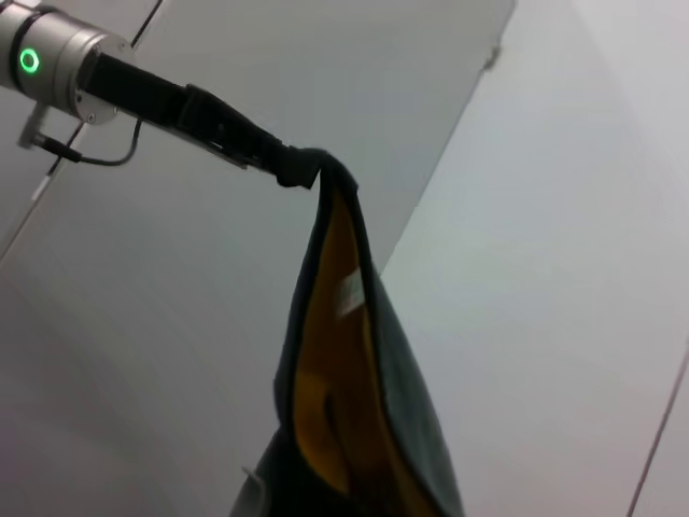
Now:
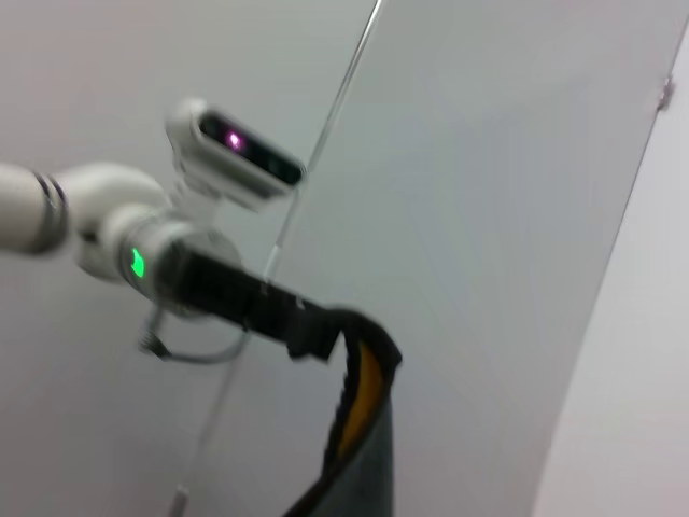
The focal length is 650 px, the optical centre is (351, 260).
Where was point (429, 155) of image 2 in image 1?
[259, 61]
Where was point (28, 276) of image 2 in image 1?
out of view
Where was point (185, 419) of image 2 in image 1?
out of view
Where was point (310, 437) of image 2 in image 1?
[101, 327]
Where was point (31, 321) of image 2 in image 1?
out of view
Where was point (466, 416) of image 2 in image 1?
[265, 321]
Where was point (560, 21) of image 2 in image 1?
out of view
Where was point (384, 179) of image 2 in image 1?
[211, 75]
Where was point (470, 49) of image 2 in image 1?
out of view
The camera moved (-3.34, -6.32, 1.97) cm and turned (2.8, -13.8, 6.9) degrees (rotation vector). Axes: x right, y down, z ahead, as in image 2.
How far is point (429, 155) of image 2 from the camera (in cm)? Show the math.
In image 1: (259, 61)
Lens distortion: small
Corrected for the turn = (259, 61) rotated by (-2.8, 13.8, -6.9) degrees = (395, 100)
Disparity in y = 100 - 155 = -55 px
Pixels from centre = 100 - 260 = -160 px
Depth = (focal length * move down - pixels from centre * move ahead) / disparity = (650 * (-6.32) - (-160) * 1.97) / (-55) = (-4108 - (-315.2)) / (-55) = -3792.8 / (-55) = 69.0 cm
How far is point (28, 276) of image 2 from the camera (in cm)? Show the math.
In image 1: out of view, so can't triangulate
Estimated depth ≈ 59.0 cm
